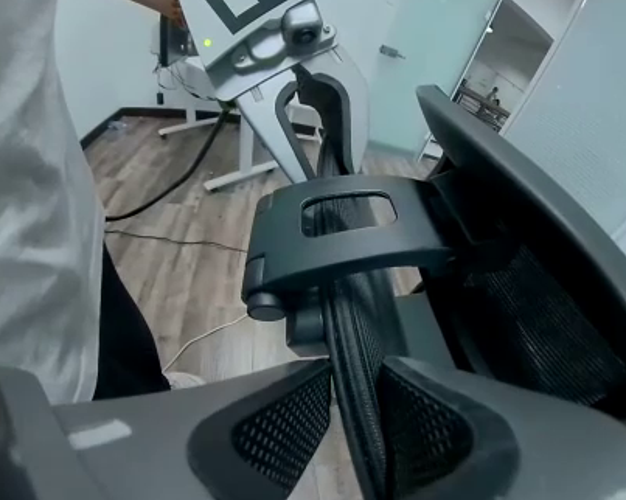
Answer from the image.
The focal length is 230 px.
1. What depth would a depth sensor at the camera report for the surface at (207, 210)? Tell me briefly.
Looks like 161.3 centimeters.
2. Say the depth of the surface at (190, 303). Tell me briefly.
118.7 centimeters.
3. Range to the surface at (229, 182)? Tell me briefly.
It's about 176.5 centimeters away.
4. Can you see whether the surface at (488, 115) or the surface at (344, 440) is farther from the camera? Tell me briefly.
The surface at (488, 115) lies farther out.
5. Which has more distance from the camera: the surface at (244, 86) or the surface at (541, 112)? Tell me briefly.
The surface at (541, 112) is further away.
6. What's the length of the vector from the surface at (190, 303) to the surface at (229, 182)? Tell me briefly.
~97.1 centimeters
